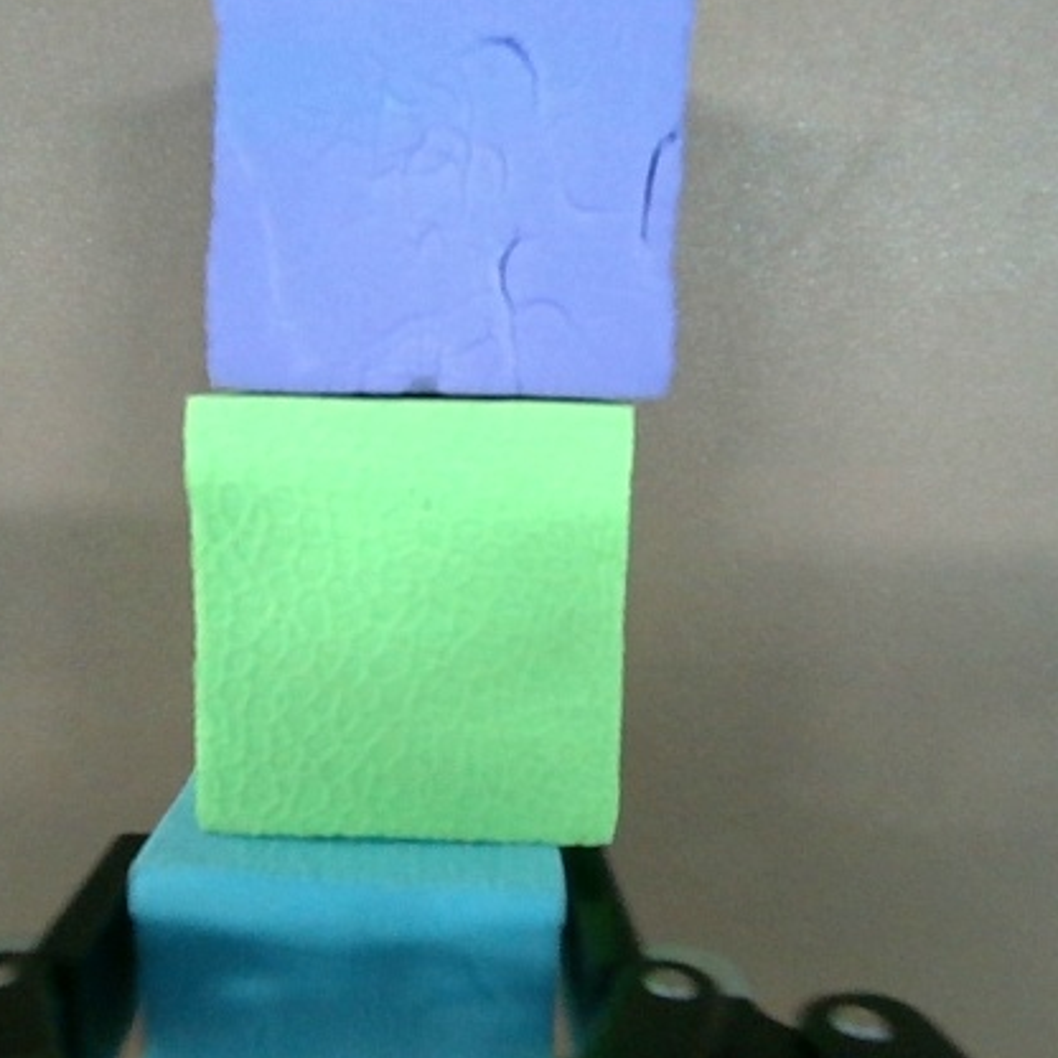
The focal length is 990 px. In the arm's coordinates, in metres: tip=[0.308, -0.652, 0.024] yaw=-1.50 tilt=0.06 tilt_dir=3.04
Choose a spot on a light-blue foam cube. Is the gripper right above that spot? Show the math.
Light-blue foam cube: at (349, 1013)
Spot straight below the gripper: (358, 912)
Error right in the picture ≈ 0.001 m
Error up in the picture ≈ 0.004 m
Picture right, in the arm's axes = (cos(yaw), sin(yaw)) = (cos(-1.50), sin(-1.50)) = (0.071, -0.997)
Picture up, in the arm's axes = (-sin(yaw), cos(yaw)) = (0.997, 0.071)
Move = error right * picture right + error up * picture up = 0.001 * (0.071, -0.997) + 0.004 * (0.997, 0.071) = (0.004, -0.001) m
Goal = tip + move = (0.308, -0.652) + (0.004, -0.001) = (0.312, -0.653) m
Distance to move = sqrt(0.004^2 + (-0.001)^2) = 0.004 m
Lined up (within 0.02 m)? 0.004 < 0.02, so yes
